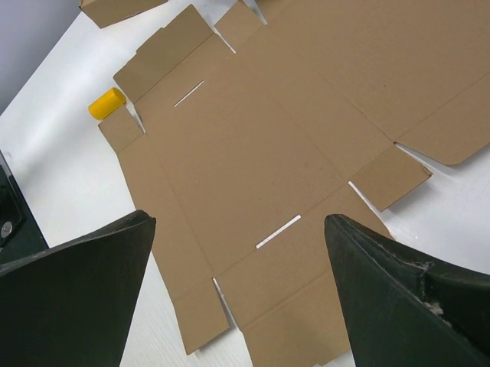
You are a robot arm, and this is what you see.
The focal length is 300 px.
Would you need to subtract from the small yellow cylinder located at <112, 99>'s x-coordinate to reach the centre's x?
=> no
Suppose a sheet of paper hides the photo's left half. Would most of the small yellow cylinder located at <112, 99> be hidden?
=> yes
